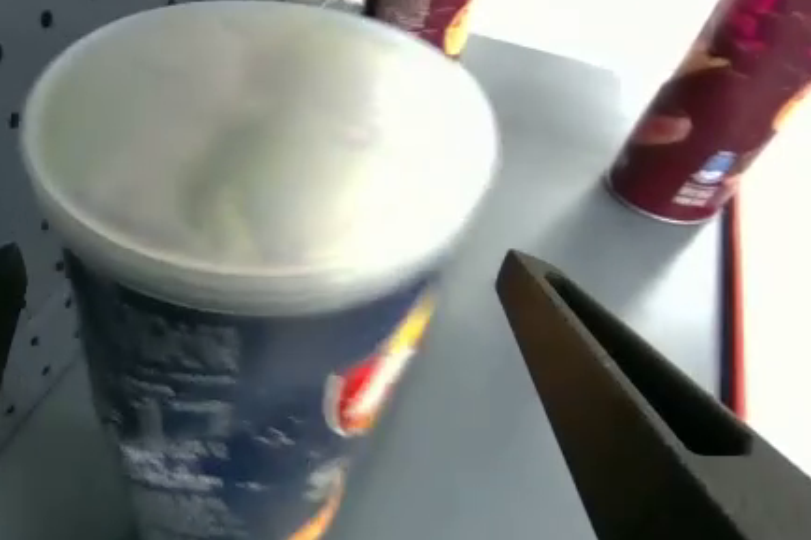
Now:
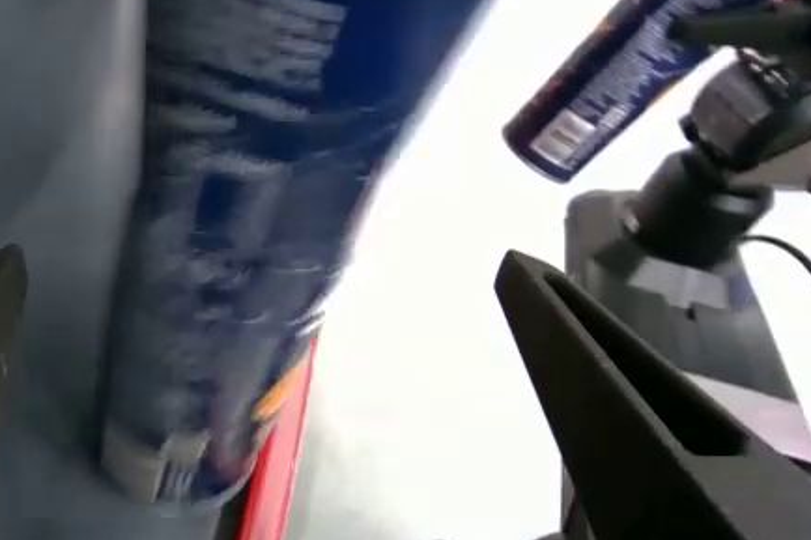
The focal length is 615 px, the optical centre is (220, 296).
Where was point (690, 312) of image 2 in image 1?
out of view
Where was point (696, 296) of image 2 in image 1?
out of view
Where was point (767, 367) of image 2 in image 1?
out of view
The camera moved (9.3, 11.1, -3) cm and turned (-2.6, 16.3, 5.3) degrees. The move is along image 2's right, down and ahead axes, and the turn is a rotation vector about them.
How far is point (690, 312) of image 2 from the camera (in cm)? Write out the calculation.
In image 1: out of view, so can't triangulate
Estimated depth ≈ 49.3 cm
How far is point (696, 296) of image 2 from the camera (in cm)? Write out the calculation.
In image 1: out of view, so can't triangulate
Estimated depth ≈ 50.4 cm
